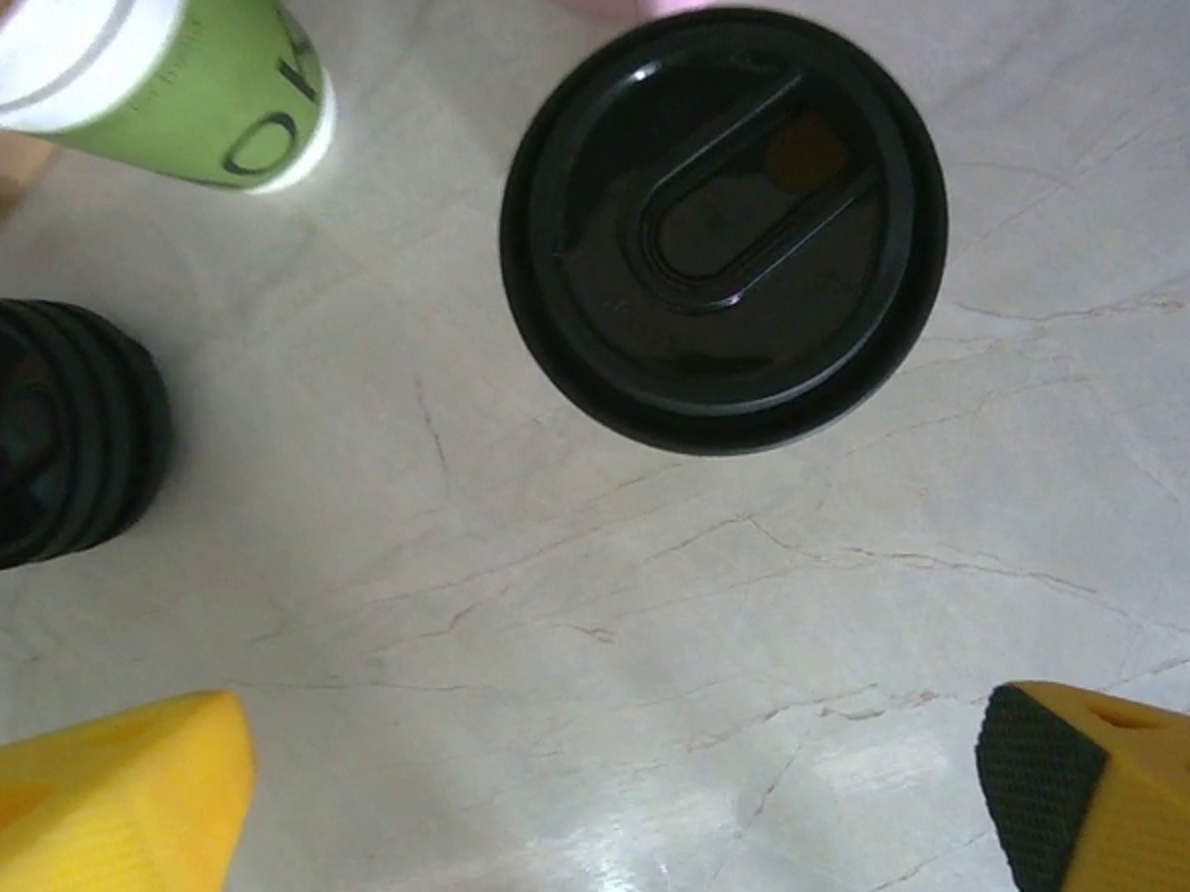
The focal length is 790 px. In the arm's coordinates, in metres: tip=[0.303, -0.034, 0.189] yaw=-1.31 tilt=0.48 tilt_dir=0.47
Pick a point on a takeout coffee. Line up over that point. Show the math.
Takeout coffee: at (725, 253)
Going straight down, the gripper lands at: (673, 544)
Error right in the picture ≈ 0.016 m
Error up in the picture ≈ 0.070 m
Picture right, in the arm's axes = (cos(yaw), sin(yaw)) = (cos(-1.31), sin(-1.31)) = (0.258, -0.966)
Picture up, in the arm's axes = (-sin(yaw), cos(yaw)) = (0.966, 0.258)
Move = error right × picture right + error up × picture up = 0.016 × (0.258, -0.966) + 0.070 × (0.966, 0.258) = (0.072, 0.003) m
Goal = tip + move = (0.303, -0.034) + (0.072, 0.003) = (0.375, -0.031) m
Distance to move = √(0.072² + 0.003²) = 0.072 m
Lined up to begin with (within 0.02 m)? 0.072 ≥ 0.02, so no
